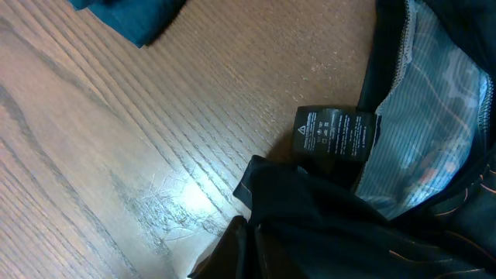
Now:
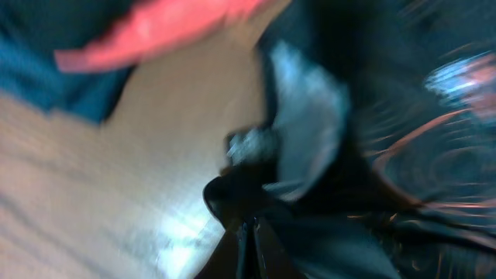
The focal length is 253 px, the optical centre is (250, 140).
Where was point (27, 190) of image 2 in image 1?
[39, 98]
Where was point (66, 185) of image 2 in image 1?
[83, 107]
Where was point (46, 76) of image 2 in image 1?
out of view
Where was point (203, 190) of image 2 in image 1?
[249, 167]
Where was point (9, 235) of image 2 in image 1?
[10, 144]
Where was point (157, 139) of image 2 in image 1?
[210, 82]
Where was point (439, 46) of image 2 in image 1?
out of view
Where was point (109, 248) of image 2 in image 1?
[114, 199]
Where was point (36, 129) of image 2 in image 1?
[66, 25]
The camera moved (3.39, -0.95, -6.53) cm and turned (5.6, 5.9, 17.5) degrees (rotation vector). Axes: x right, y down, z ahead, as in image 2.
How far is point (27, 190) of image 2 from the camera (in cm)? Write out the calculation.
In image 1: (39, 98)
Lens distortion: small
Corrected for the turn = (39, 98) rotated by (-5.6, -5.9, -17.5) degrees = (-9, 196)
Parallax in x = -9 − 27 = -36 px
Pixels from centre = -9 − 250 = -259 px
Depth = (focal length × move right − pixels from centre × move ahead) ÷ parallax = (253 × 3.39 − (-259) × (-6.53)) ÷ (-36) = (857.67 − 1691.27) ÷ (-36) = -833.6 ÷ (-36) = 23.2 cm
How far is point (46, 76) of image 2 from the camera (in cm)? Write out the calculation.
In image 1: out of view, so can't triangulate
Estimated depth ≈ 19.3 cm
